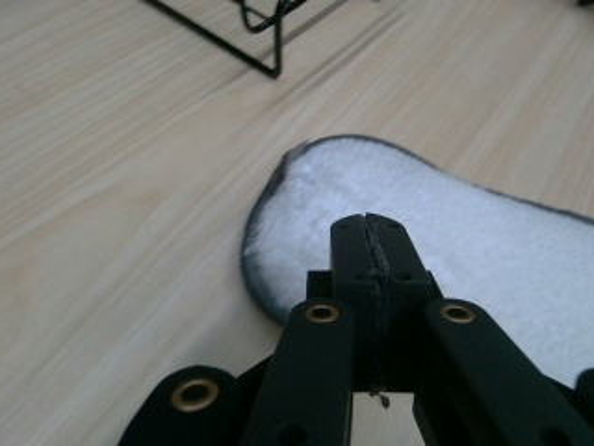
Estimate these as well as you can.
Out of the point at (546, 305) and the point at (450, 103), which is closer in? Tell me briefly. Pretty sure it's the point at (546, 305).
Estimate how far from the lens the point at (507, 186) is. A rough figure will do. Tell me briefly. Approximately 0.19 metres.
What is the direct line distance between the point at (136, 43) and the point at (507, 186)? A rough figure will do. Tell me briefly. Looks like 0.21 metres.
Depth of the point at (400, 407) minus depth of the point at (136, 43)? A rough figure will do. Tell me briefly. Looks like -0.09 metres.
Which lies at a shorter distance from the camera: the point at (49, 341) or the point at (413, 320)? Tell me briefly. Should be the point at (413, 320).
